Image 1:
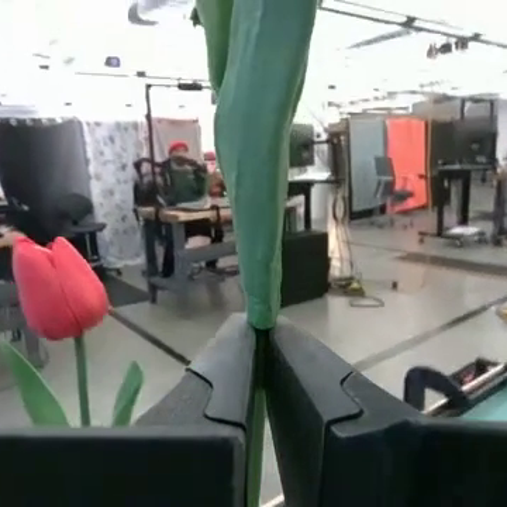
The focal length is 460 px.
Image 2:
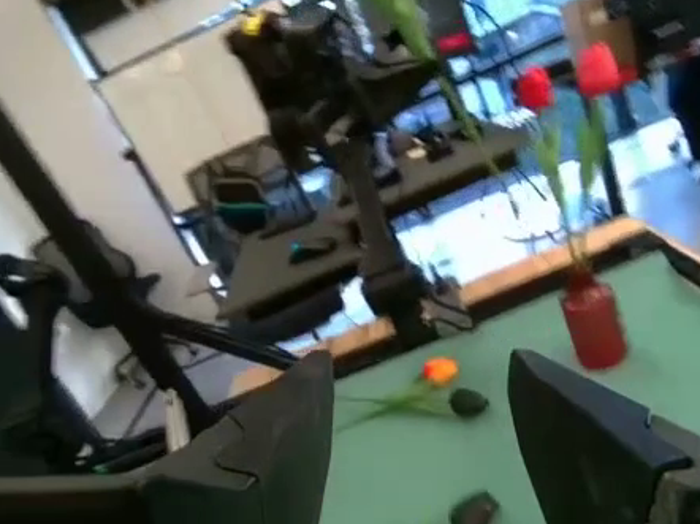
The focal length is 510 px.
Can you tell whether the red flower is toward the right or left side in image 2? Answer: right
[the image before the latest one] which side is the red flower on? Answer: left
